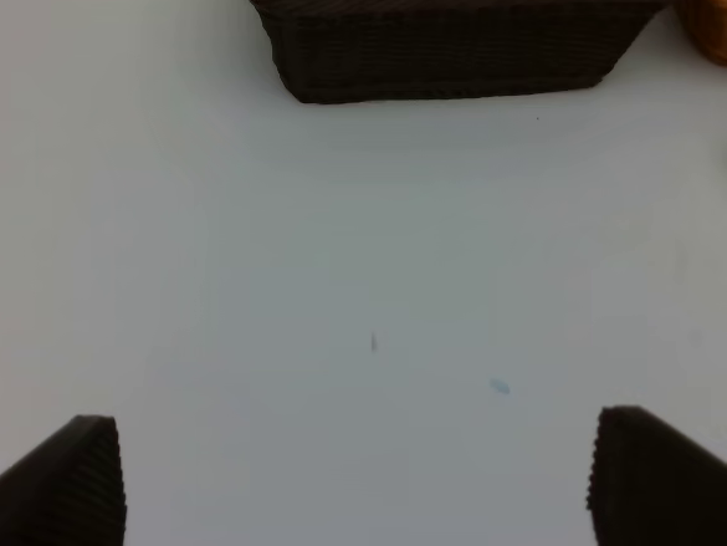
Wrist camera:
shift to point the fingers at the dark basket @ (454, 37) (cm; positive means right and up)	(+7.6, +1.1)
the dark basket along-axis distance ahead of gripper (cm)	40.4
